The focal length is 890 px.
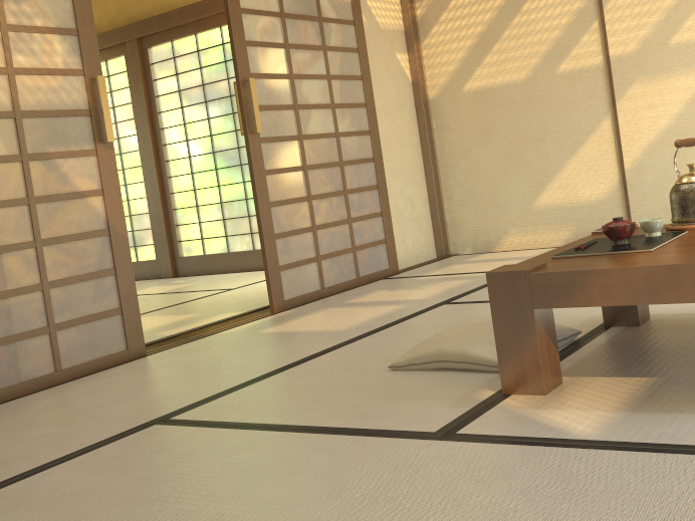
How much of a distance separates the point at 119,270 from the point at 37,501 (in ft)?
6.39

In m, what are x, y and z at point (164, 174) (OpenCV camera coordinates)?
(-1.69, -0.80, 8.19)

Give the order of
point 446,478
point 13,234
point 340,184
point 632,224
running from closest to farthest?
point 446,478
point 632,224
point 13,234
point 340,184

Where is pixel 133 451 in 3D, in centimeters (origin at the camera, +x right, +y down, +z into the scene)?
(-60, 53, 252)

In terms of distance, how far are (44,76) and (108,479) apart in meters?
2.13

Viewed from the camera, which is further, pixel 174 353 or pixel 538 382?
pixel 174 353

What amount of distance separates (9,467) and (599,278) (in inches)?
67.2

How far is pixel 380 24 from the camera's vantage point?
6199 millimetres

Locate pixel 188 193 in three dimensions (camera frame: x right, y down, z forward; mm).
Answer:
(-1448, -614, 8091)

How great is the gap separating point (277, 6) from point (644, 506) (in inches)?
161

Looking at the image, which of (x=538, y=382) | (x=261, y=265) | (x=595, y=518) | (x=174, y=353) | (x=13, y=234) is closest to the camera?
(x=595, y=518)

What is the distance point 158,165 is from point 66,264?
4.50m

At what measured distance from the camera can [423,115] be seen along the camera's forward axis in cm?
649

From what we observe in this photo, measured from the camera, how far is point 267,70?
5.01m

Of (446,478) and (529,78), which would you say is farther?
(529,78)

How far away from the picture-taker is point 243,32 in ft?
15.9

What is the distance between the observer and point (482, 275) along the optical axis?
5163mm

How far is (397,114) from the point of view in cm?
630

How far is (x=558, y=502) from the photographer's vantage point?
1.71m

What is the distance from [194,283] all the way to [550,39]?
3.41m

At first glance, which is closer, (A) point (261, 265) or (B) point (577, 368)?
(B) point (577, 368)

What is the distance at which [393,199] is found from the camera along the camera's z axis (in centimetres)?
618

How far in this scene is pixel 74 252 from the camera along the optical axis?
387cm
